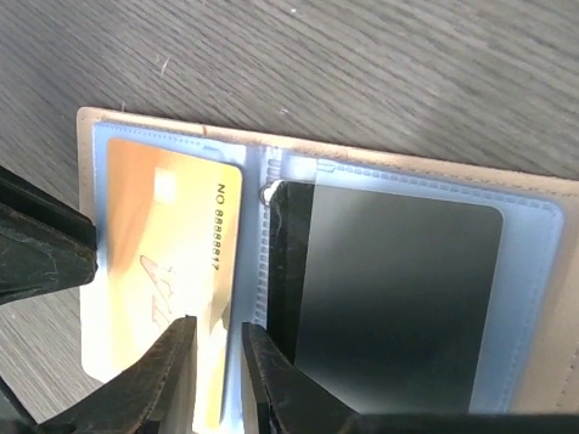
- Which direction, as seen by the camera, would carry the black credit card located at column 387, row 296 away from the orange-yellow credit card located at column 161, row 241 rather than toward it: left or right?
- right
- In a left-right flipped copy of this picture, which side would the black credit card located at column 387, row 296 be on relative to the orange-yellow credit card located at column 161, row 241, left or right?
- left
